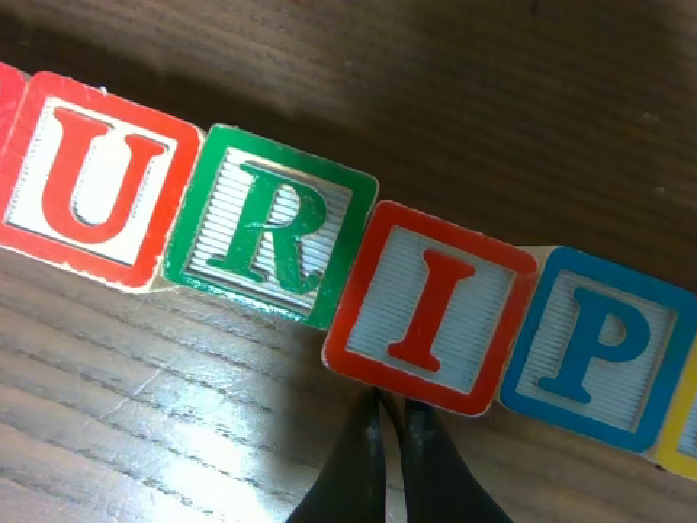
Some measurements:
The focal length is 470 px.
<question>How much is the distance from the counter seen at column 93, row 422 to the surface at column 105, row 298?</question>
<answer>It comes to 3 centimetres.</answer>
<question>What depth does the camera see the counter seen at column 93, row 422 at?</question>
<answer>11 centimetres, roughly.</answer>
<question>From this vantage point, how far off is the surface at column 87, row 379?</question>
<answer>Roughly 11 centimetres from the viewpoint.</answer>
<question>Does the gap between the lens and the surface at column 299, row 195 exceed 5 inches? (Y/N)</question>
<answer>N</answer>
